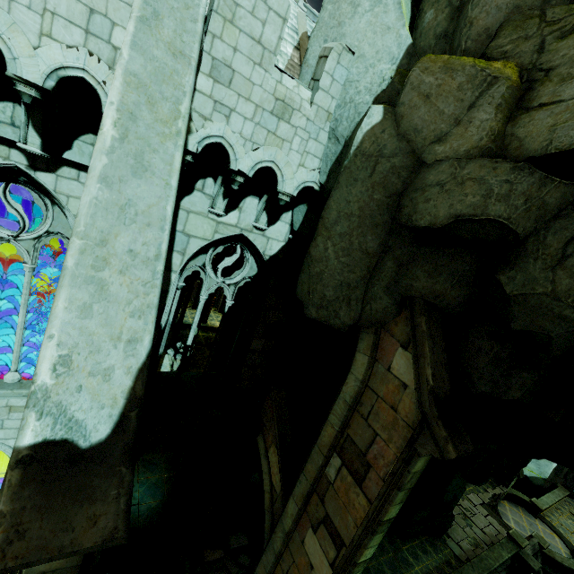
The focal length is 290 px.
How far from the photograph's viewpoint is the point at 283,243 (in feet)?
27.9

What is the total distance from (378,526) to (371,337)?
12.8 feet

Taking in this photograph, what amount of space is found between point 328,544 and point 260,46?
433 inches

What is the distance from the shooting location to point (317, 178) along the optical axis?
7172 millimetres

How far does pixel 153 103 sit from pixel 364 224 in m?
4.52

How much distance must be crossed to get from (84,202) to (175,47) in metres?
2.64

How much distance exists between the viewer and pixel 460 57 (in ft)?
17.6

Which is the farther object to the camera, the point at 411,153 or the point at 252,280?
the point at 252,280

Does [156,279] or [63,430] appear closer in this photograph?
[63,430]

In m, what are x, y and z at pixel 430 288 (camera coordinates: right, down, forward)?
(2.88, 0.03, 5.78)

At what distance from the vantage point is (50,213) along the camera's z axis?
20.8 ft

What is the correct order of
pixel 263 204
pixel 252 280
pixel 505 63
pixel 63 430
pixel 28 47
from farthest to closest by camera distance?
pixel 252 280, pixel 263 204, pixel 505 63, pixel 28 47, pixel 63 430

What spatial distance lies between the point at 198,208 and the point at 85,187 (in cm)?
425

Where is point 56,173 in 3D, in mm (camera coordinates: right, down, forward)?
(-4709, -2322, 5875)

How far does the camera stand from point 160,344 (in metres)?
8.38

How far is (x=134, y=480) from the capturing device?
1235 centimetres

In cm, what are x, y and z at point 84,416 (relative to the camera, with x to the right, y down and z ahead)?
(-177, 114, 252)

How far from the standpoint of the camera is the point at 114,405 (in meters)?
2.65

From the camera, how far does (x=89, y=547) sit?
212 cm

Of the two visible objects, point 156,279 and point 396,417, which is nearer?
point 156,279

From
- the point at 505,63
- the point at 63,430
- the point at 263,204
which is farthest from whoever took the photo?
the point at 263,204

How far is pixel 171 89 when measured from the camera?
3715 millimetres

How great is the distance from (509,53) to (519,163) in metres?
2.50
